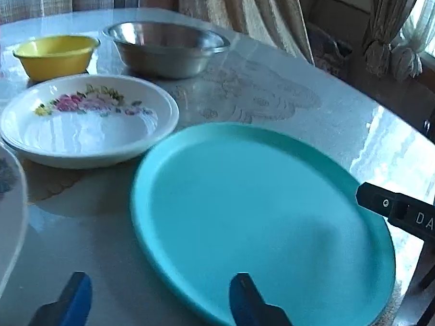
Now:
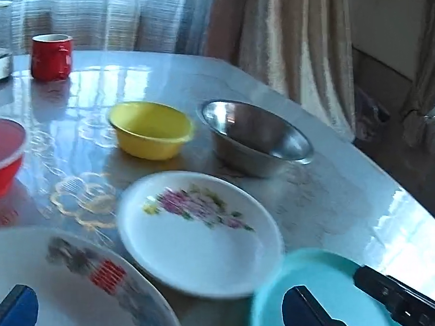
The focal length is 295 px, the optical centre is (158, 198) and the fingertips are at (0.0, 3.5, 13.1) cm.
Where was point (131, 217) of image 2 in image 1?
[21, 117]
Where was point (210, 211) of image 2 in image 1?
[108, 105]
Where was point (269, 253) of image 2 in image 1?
[164, 122]
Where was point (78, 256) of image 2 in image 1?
out of view
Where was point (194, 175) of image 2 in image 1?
[89, 76]
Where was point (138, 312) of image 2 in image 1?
out of view
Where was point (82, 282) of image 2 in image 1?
out of view
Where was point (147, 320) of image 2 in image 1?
out of view
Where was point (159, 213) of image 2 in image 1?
[52, 113]
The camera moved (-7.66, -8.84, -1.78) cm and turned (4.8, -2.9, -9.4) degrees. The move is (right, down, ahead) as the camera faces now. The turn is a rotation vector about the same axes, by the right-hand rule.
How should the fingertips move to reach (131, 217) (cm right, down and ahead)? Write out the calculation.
Same point in image 1: (21, 117)
Lens distortion: too large to triangulate
Estimated depth ≈ 26.9 cm
Right of the camera = (x − centre x) × depth ÷ focal length = (131 − 158) × 26.9 ÷ 295 = -2.5 cm
Down from the camera = (y − centre y) × depth ÷ focal length = (217 − 198) × 26.9 ÷ 295 = 1.7 cm
Offset = (right, down, depth) − fingertips = (-2.5, 1.7, 26.9) − (0.0, 3.5, 13.1) = (-2.5, -1.8, 13.8) cm
Between the fingers? no
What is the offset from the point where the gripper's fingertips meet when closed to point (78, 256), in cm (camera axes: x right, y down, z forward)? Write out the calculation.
Same point in image 1: out of view, so can't triangulate
Estimated depth ≈ 20.5 cm
Right of the camera ≈ -5.8 cm
Down from the camera ≈ 4.2 cm
Offset = (right, down, depth) − fingertips = (-5.8, 4.2, 20.5) − (0.0, 3.5, 13.1) = (-5.8, 0.7, 7.4) cm
Between the fingers? no
